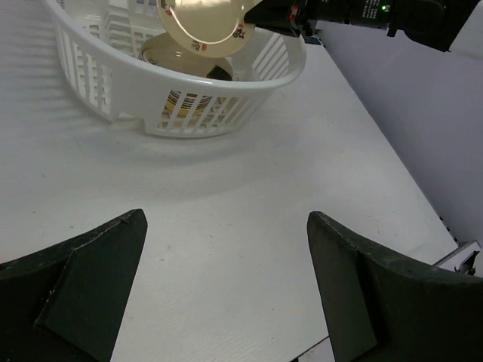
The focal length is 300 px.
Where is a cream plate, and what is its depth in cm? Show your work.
Position in the image: (202, 19)
Endpoints: (165, 29), (254, 29)
Size in the image = 254 - 165 = 89 px
Actual size: about 13.7 cm
Distance = focal length * actual size / size in the image = 300 * 13.7 / 89 = 46.2 cm
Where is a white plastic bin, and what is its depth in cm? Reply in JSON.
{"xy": [113, 78], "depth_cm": 36.4}
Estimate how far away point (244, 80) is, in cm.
64.5
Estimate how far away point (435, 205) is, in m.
0.768
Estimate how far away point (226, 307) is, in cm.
40.6
